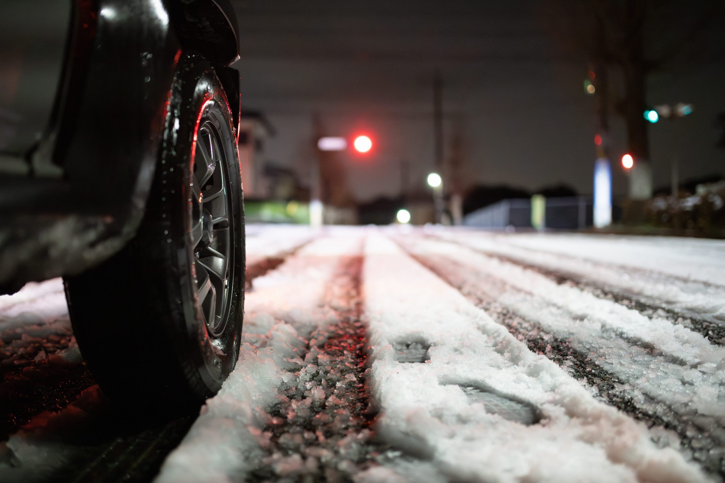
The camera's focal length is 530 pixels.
Operator: what is distance of the spot at pixel column 96, row 210 to the camera
Report lengths in mm. Digits only.
Robot: 948
Operator: How far off is the wheel hub at pixel column 212, row 227 from whoever took this picture, in mm? Digits only.
Robot: 1059
Operator: What's the camera's distance to the spot at pixel column 148, row 266, in mm? Digits only.
Robot: 964
Operator: Give the depth of the car tire at pixel column 175, row 264 relative to the camera. Report lengths in mm. Digits only.
Robot: 968
